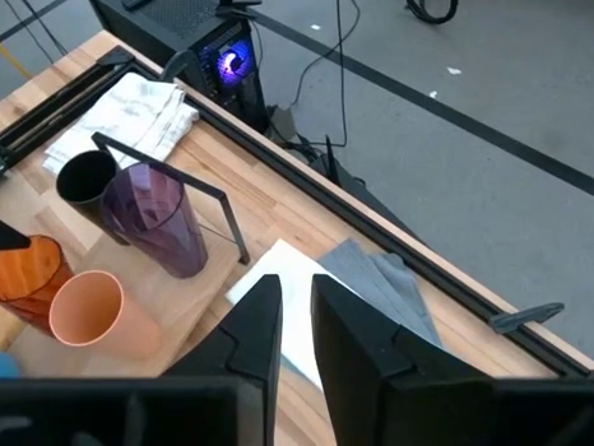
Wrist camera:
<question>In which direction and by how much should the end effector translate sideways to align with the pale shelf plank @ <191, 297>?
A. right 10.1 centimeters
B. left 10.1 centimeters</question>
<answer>B</answer>
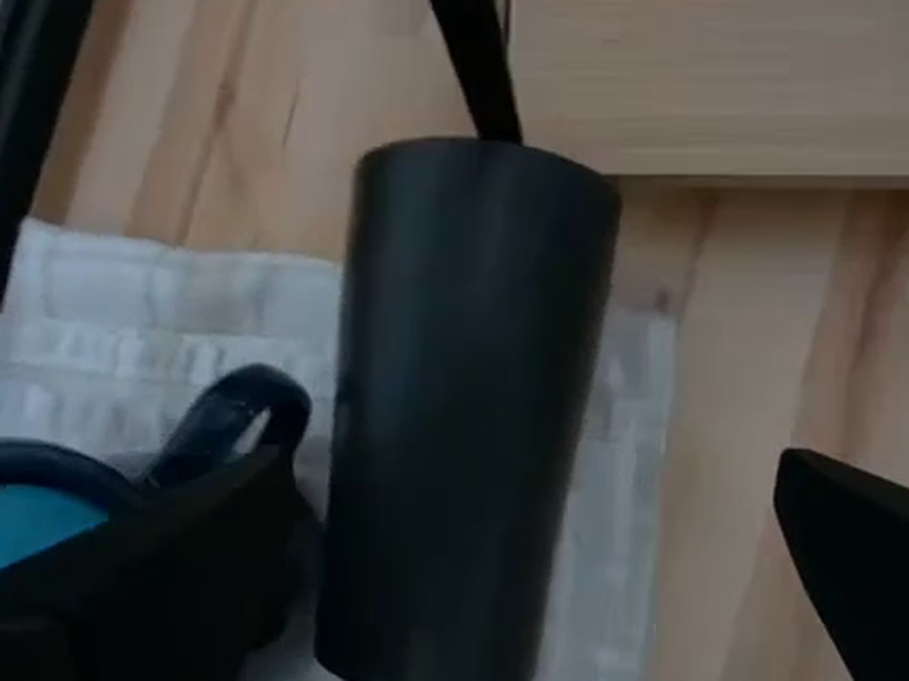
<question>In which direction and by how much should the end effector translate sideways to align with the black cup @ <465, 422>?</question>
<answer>left 1.6 centimeters</answer>
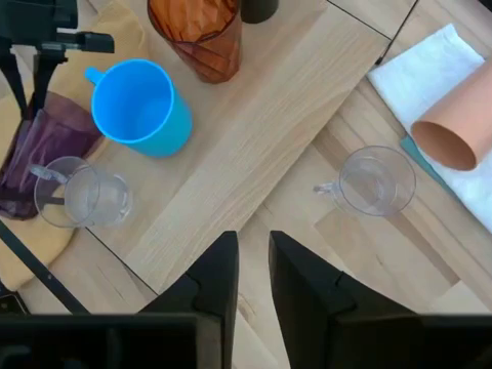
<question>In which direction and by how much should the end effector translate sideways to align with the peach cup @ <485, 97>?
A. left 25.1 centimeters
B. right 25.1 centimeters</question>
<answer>B</answer>
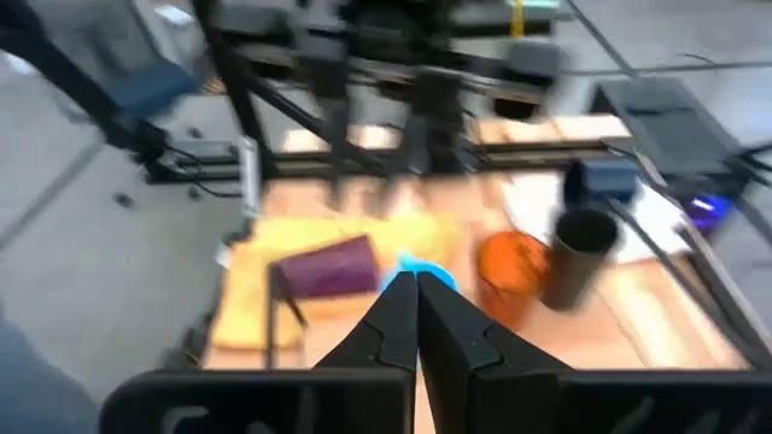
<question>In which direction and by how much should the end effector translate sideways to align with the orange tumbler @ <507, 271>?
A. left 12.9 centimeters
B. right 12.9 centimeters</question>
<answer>B</answer>
